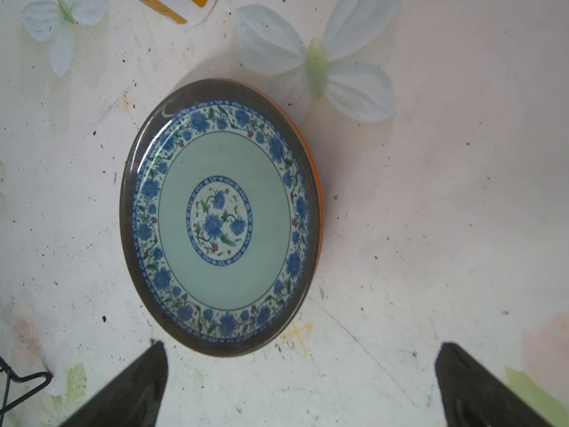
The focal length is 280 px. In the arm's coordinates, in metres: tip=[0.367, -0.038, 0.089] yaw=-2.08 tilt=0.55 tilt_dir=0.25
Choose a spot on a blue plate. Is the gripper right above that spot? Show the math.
Blue plate: at (223, 218)
Spot straight below the gripper: (350, 280)
Error right in the picture ≈ -0.078 m
Error up in the picture ≈ 0.033 m
Picture right, in the arm's axes = (cos(yaw), sin(yaw)) = (cos(-2.08), sin(-2.08)) = (-0.487, -0.873)
Picture up, in the arm's axes = (-sin(yaw), cos(yaw)) = (0.873, -0.487)
Move = error right · picture right + error up · picture up = -0.078 · (-0.487, -0.873) + 0.033 · (0.873, -0.487) = (0.067, 0.052) m
Target = tip + move = (0.367, -0.038) + (0.067, 0.052) = (0.434, 0.014) m
Distance to move = √(0.067² + 0.052²) = 0.085 m
Lined up (within 0.02 m)? 0.085 ≥ 0.02, so no
